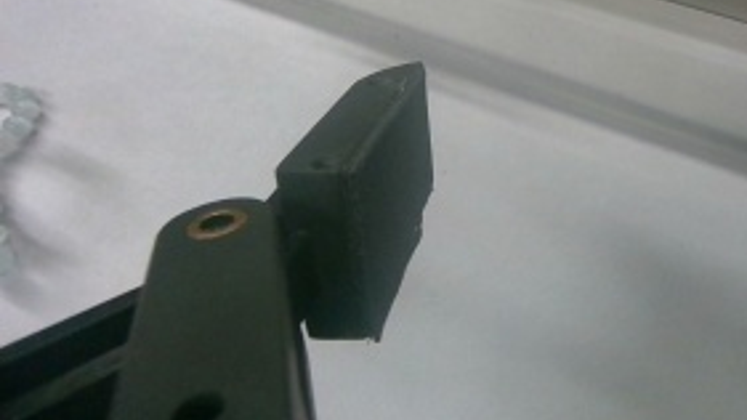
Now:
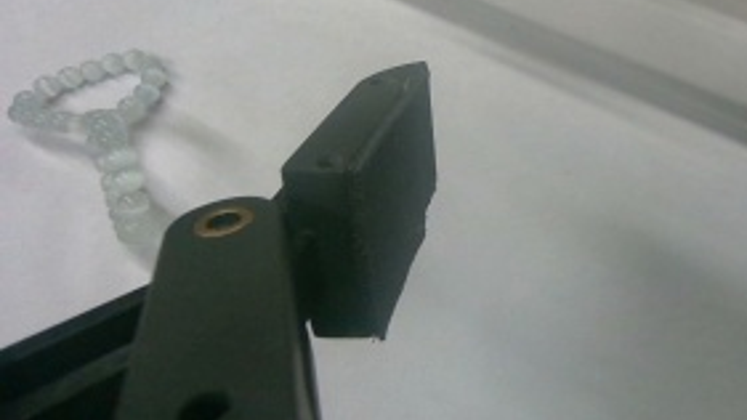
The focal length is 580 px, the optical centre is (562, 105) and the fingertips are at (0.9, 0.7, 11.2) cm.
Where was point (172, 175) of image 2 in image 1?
[45, 206]
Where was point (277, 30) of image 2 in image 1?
[160, 55]
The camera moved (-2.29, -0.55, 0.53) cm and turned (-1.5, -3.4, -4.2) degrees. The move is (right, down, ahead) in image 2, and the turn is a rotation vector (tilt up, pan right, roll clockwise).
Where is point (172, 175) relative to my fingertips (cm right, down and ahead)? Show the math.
Same point in image 1: (45, 206)
Lens distortion: small
Corrected for the turn = (45, 206) rotated by (1.5, 3.4, 4.2) degrees = (100, 151)
Parallax in x = 100 - 172 = -72 px
Pixels from centre = 100 - 562 = -462 px
Depth = (focal length × move right - pixels from centre × move ahead) / parallax = (580 × (-2.29) - (-462) × 0.53) / (-72) = (-1328.2 - (-244.86)) / (-72) = -1083.34 / (-72) = 15.0 cm
Right of the camera = (x - centre x) × depth / focal length = (172 - 562) × 15.0 / 580 = -10.1 cm
Down from the camera = (y - centre y) × depth / focal length = (175 - 105) × 15.0 / 580 = 1.8 cm
From the fingertips = (right, down, depth) - fingertips = (-10.1, 1.8, 15.0) - (0.9, 0.7, 11.2) = (-11.0, 1.1, 3.8) cm
Between the fingers? no
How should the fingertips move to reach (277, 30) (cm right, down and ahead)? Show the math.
Same point in image 1: (160, 55)
Lens distortion: small
Corrected for the turn = (160, 55) rotated by (1.5, 3.4, 4.2) degrees = (213, 15)
Parallax in x = 213 - 277 = -64 px
Pixels from centre = 213 - 562 = -349 px
Depth = (focal length × move right - pixels from centre × move ahead) / parallax = (580 × (-2.29) - (-349) × 0.53) / (-64) = (-1328.2 - (-184.97)) / (-64) = -1143.23 / (-64) = 17.9 cm
Right of the camera = (x - centre x) × depth / focal length = (277 - 562) × 17.9 / 580 = -8.8 cm
Down from the camera = (y - centre y) × depth / focal length = (30 - 105) × 17.9 / 580 = -2.3 cm
From the fingertips = (right, down, depth) - fingertips = (-8.8, -2.3, 17.9) - (0.9, 0.7, 11.2) = (-9.7, -3.0, 6.7) cm
Between the fingers? no
